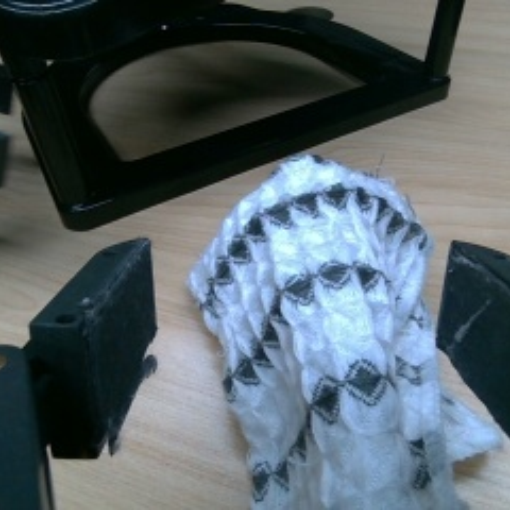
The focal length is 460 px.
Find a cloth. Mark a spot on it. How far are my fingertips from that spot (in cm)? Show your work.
Where the fingertips would meet: pixel (294, 290), depth ≈ 11.2 cm
Cloth: pixel (330, 309), depth ≈ 12.5 cm
Forward = object depth - fingertip depth = 12.5 - 11.2 = 1.3 cm
Right of the fingertips ≈ 1.1 cm
Down from the fingertips ≈ 0.6 cm
Distance = √(forward² + right² + down²) = √(1.3² + 1.1² + 0.6²) = 1.8 cm
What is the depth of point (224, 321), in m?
0.161
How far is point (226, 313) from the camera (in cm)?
16.1
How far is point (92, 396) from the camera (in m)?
0.073
